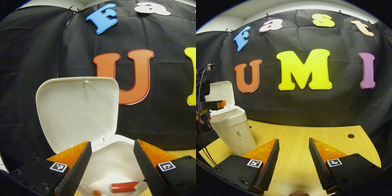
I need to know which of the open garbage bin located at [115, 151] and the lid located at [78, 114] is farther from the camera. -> My answer is the open garbage bin.
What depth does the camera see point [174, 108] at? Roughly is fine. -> Roughly 13 inches from the viewpoint.
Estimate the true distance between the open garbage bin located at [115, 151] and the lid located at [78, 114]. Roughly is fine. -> It's about 7 inches.
